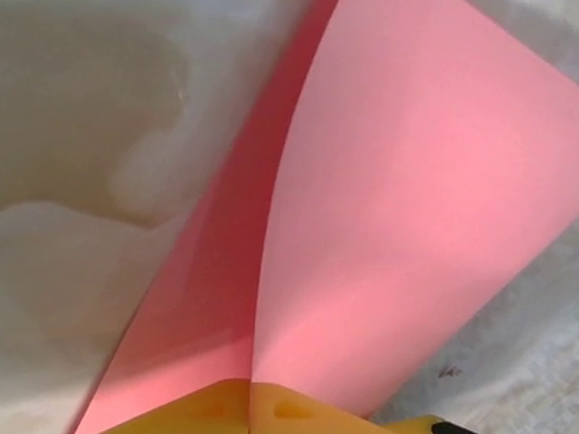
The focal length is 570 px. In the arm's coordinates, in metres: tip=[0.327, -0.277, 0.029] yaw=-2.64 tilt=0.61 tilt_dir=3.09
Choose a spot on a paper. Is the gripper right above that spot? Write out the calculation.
Paper: at (427, 214)
Spot straight below the gripper: (214, 351)
Gap right in the image ≈ 0.046 m
Gap up in the image ≈ 0.013 m
Image right, in the arm's axes = (cos(yaw), sin(yaw)) = (cos(-2.64), sin(-2.64)) = (-0.877, -0.481)
Image up, in the arm's axes = (-sin(yaw), cos(yaw)) = (0.481, -0.877)
Move = gap right × image right + gap up × image up = 0.046 × (-0.877, -0.481) + 0.013 × (0.481, -0.877) = (-0.034, -0.034) m
Goal = tip + move = (0.327, -0.277) + (-0.034, -0.034) = (0.293, -0.311) m
Length of the move = √((-0.034)² + (-0.034)²) = 0.048 m
Lined up (within 0.02 m)? 0.048 ≥ 0.02, so no
